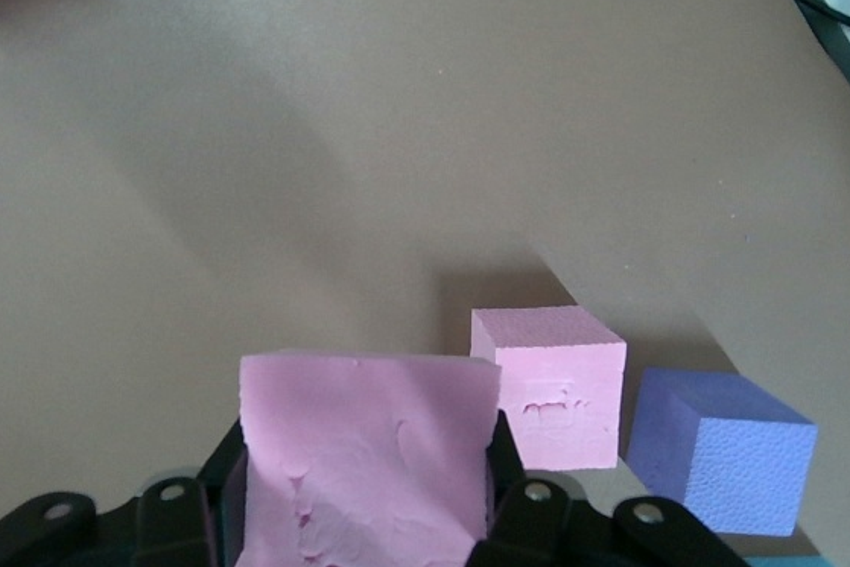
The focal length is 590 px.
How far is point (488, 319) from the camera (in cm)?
30.1
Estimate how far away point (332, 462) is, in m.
0.13
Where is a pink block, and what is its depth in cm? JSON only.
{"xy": [561, 359], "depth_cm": 26.5}
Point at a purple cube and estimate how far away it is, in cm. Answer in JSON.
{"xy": [716, 446], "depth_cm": 27.7}
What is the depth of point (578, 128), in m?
0.31
